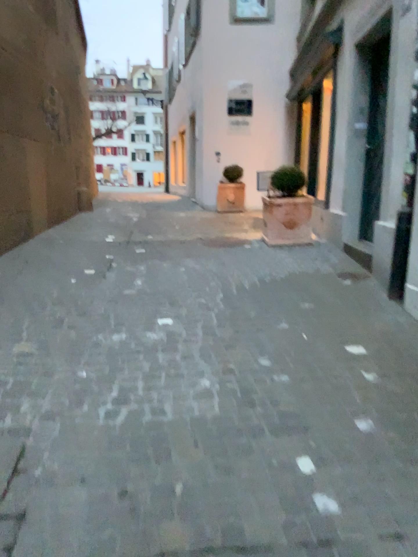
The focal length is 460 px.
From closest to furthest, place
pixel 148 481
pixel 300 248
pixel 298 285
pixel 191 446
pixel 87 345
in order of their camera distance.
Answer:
1. pixel 148 481
2. pixel 191 446
3. pixel 87 345
4. pixel 298 285
5. pixel 300 248

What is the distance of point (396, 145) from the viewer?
3.54 m

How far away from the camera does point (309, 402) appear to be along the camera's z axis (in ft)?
7.11

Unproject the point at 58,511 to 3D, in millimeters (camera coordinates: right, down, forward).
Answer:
(-503, 806, 1546)

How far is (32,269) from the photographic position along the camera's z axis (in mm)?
4258

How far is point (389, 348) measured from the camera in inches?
108

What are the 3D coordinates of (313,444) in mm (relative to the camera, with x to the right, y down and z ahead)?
(430, 700, 1871)

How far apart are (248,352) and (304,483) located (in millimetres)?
1090

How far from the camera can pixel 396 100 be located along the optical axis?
352 centimetres

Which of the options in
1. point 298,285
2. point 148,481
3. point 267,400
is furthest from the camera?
point 298,285

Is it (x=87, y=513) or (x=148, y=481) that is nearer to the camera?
(x=87, y=513)

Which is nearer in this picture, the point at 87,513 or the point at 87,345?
the point at 87,513

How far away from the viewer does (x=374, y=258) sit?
385cm

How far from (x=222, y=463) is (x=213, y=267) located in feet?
8.74

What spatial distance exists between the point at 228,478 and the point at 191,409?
489 mm

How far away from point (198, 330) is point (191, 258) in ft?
5.55

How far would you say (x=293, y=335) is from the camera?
2.91 meters

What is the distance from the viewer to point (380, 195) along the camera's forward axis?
3881 mm

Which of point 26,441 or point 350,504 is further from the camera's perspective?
point 26,441

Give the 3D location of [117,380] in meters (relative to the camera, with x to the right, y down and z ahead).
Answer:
(-0.47, 0.57, 2.40)

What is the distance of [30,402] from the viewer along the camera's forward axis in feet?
7.20

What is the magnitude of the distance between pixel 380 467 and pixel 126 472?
0.96 metres

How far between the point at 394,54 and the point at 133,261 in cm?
288
